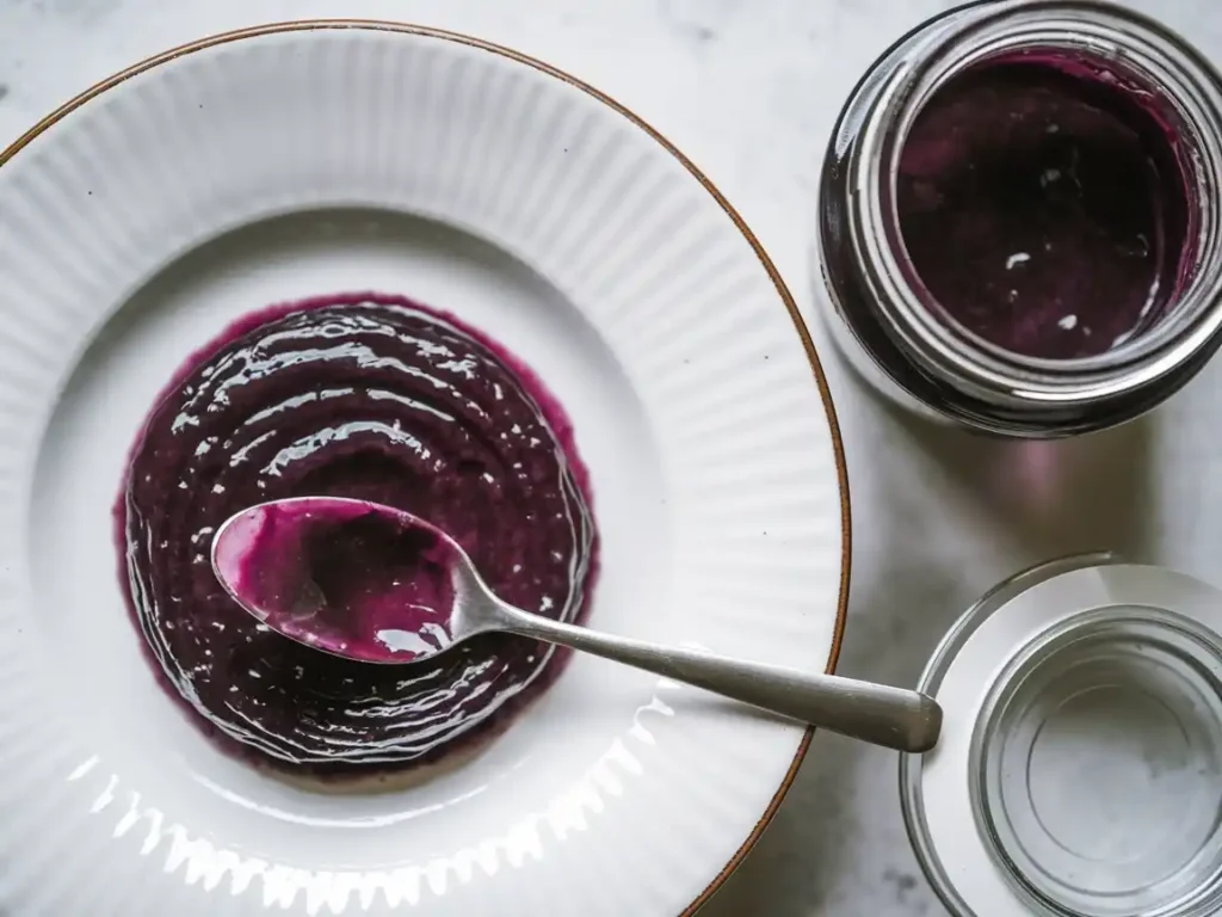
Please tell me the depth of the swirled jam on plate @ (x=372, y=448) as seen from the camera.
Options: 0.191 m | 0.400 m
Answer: 0.400 m
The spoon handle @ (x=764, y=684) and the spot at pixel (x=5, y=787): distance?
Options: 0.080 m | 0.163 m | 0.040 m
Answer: 0.163 m
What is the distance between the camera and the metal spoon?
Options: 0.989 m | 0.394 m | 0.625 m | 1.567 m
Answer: 0.394 m
